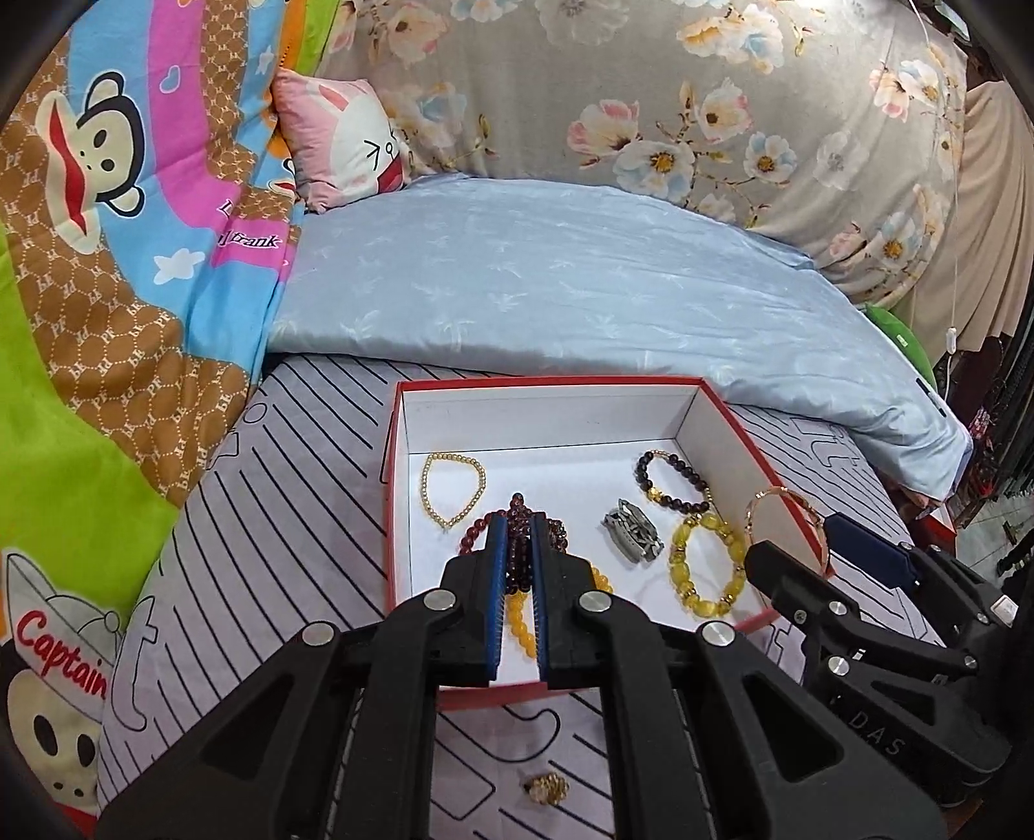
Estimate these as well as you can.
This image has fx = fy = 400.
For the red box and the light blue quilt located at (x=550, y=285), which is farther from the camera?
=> light blue quilt
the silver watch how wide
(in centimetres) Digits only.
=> 2.7
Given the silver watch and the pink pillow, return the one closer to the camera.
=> silver watch
